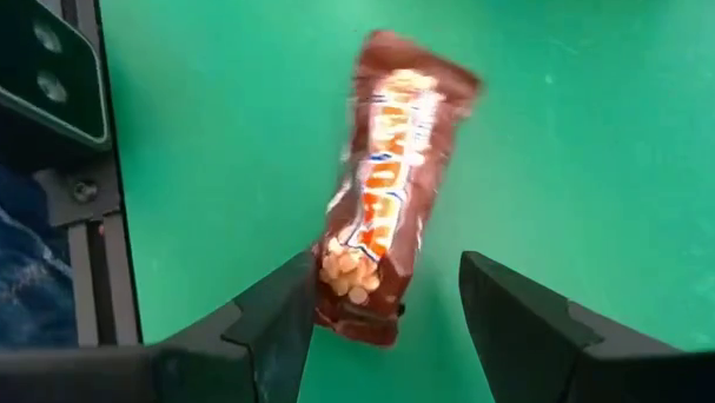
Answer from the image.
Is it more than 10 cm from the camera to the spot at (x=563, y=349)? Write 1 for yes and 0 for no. 0
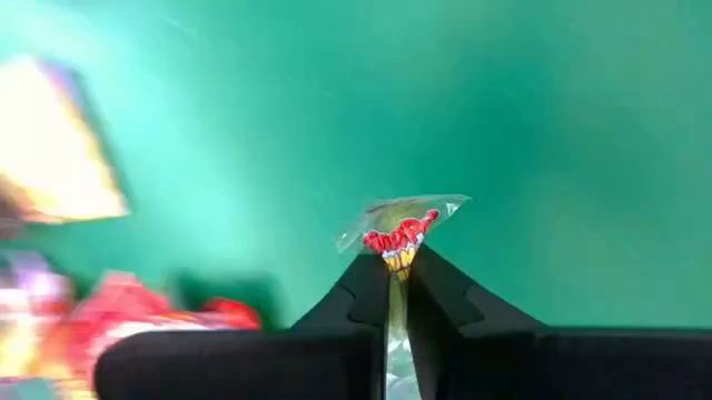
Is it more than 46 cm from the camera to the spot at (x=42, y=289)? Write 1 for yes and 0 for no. 0
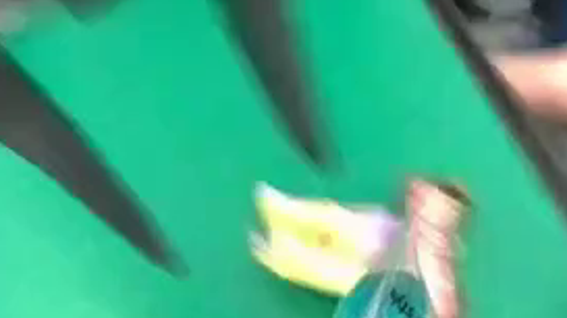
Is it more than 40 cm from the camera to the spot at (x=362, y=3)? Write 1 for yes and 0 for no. 1
